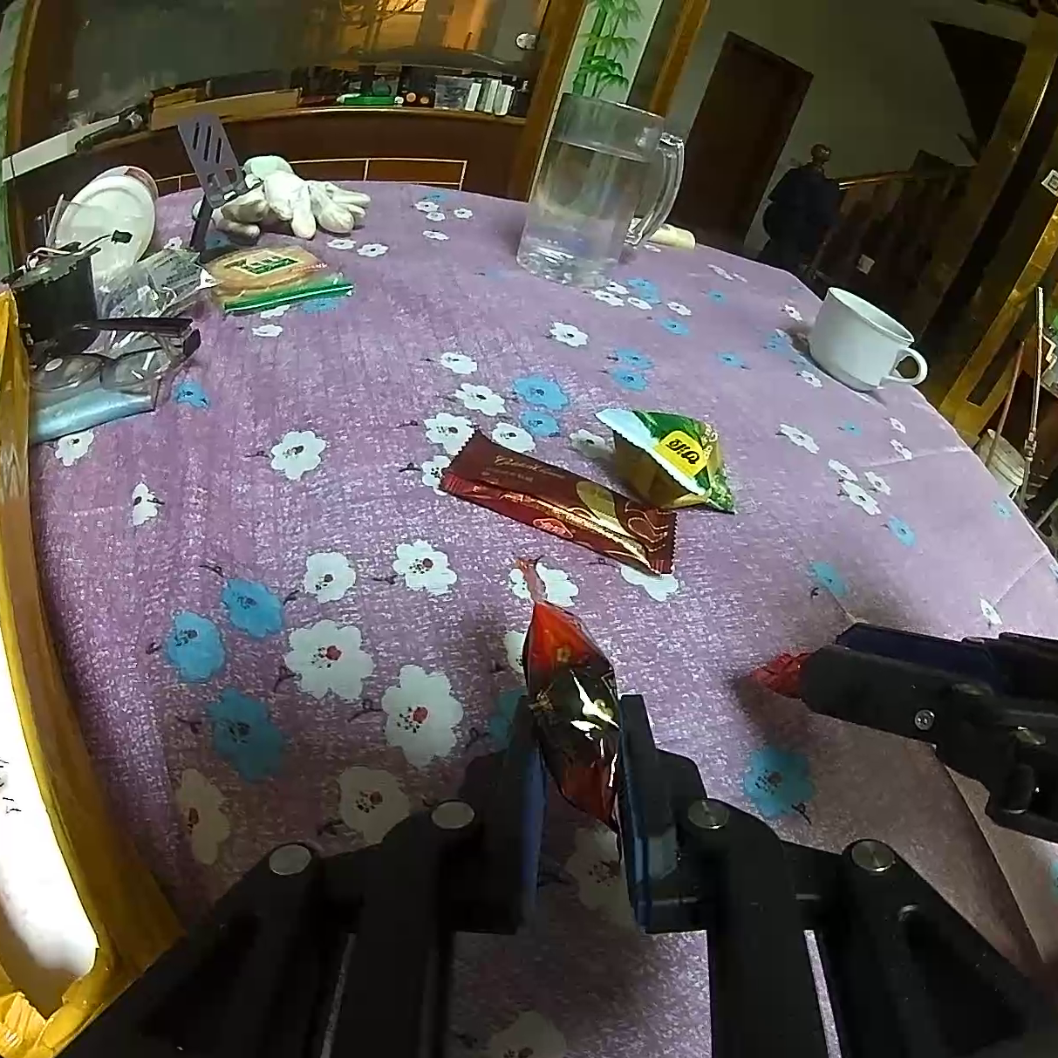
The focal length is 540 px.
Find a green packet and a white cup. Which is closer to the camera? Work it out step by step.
Green packet: pixel (665, 454), depth: about 19.1 cm
White cup: pixel (858, 344), depth: about 36.3 cm
Depths: 19.1 < 36.3
Answer: green packet
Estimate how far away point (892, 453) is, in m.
0.330
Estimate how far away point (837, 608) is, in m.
0.205
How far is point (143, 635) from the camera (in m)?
0.116
